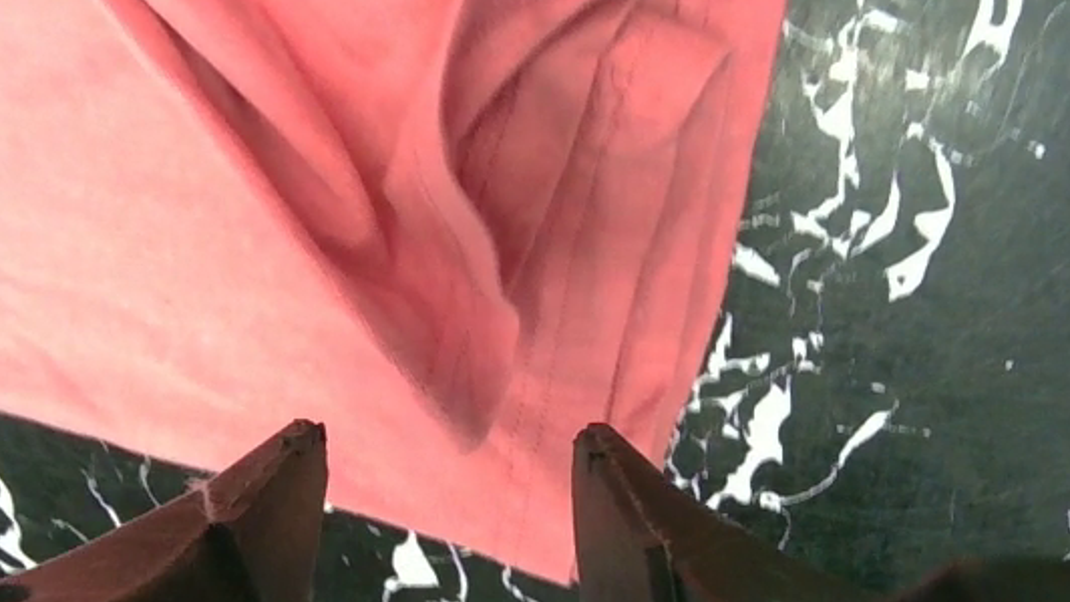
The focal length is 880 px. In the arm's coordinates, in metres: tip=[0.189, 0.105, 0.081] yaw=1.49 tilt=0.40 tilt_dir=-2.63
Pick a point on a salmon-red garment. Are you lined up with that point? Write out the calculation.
Salmon-red garment: pixel (169, 145)
Where the gripper would land: (510, 279)
Offset right in the picture ≈ -0.082 m
Offset up in the picture ≈ 0.024 m
Picture right, in the arm's axes = (cos(yaw), sin(yaw)) = (cos(1.49), sin(1.49)) = (0.081, 0.997)
Picture up, in the arm's axes = (-sin(yaw), cos(yaw)) = (-0.997, 0.081)
Move = offset right × picture right + offset up × picture up = -0.082 × (0.081, 0.997) + 0.024 × (-0.997, 0.081) = (-0.031, -0.080) m
Target = tip + move = (0.189, 0.105) + (-0.031, -0.080) = (0.158, 0.025) m
Distance to move = √((-0.031)² + (-0.080)²) = 0.086 m
Lined up (within 0.02 m)? 0.086 ≥ 0.02, so no
